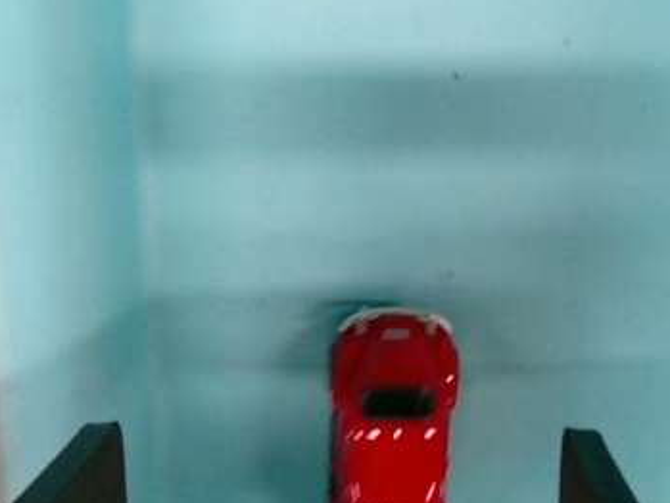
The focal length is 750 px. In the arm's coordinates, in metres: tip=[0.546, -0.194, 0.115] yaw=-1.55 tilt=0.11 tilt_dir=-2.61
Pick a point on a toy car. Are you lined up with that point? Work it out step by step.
Toy car: at (396, 377)
Going straight down, the gripper lands at: (348, 274)
Offset right in the picture ≈ 0.015 m
Offset up in the picture ≈ -0.018 m
Picture right, in the arm's axes = (cos(yaw), sin(yaw)) = (cos(-1.55), sin(-1.55)) = (0.021, -1.000)
Picture up, in the arm's axes = (-sin(yaw), cos(yaw)) = (1.000, 0.021)
Move = offset right × picture right + offset up × picture up = 0.015 × (0.021, -1.000) + (-0.018) × (1.000, 0.021) = (-0.018, -0.015) m
Target = tip + move = (0.546, -0.194) + (-0.018, -0.015) = (0.528, -0.209) m
Length of the move = √((-0.018)² + (-0.015)²) = 0.023 m
Lined up (within 0.02 m)? 0.023 ≥ 0.02, so no
